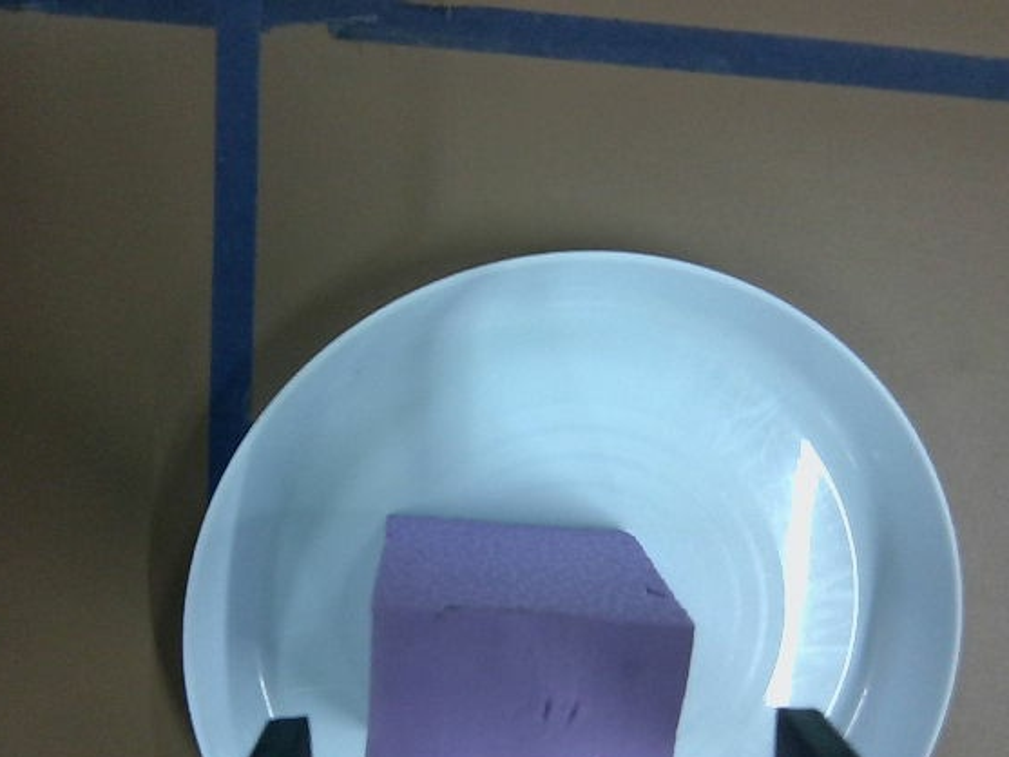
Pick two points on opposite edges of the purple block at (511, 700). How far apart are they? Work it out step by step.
Physical size: about 6.0 cm
Opposite edges: (369, 691), (680, 711)
Size in pixels = sqrt((680 - 369)^2 + (711 - 691)^2) = 312 px
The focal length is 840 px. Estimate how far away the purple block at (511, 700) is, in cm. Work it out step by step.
Distance = focal length * physical size / size in pixels = 840 * 6.0 / 312 = 16.2 cm
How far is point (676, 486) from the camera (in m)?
0.212
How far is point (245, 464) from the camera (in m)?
0.191
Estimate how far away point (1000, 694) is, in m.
0.232
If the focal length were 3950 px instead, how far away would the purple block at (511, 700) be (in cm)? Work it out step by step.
Distance = focal length * physical size / size in pixels = 3950 * 6.0 / 312 = 76.0 cm
